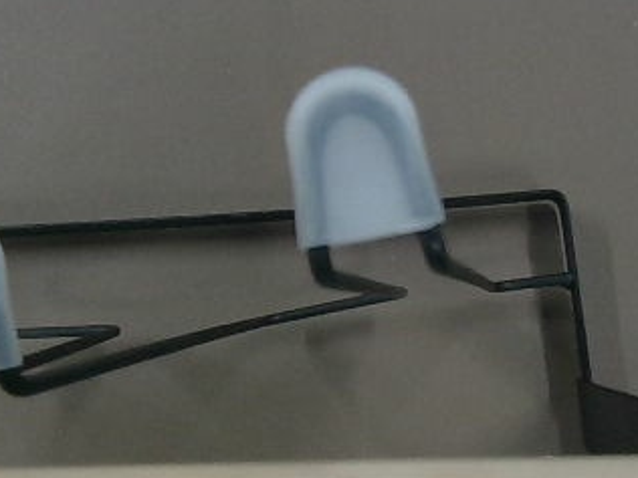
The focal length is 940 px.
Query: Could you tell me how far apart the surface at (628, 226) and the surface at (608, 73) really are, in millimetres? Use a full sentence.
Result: The actual distance between the surface at (628, 226) and the surface at (608, 73) is close to 49 mm.
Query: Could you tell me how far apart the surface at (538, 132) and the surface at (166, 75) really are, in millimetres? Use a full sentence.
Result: The actual distance between the surface at (538, 132) and the surface at (166, 75) is close to 121 mm.
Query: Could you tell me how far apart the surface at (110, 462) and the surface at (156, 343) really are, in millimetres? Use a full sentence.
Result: The actual distance between the surface at (110, 462) and the surface at (156, 343) is close to 39 mm.
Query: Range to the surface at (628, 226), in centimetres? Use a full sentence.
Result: Looking through the camera, the surface at (628, 226) is about 28.2 cm away.
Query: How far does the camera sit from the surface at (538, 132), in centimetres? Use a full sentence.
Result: Along the camera's viewing axis, the surface at (538, 132) is 28.9 cm out.
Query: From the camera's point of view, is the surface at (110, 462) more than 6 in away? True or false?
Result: true
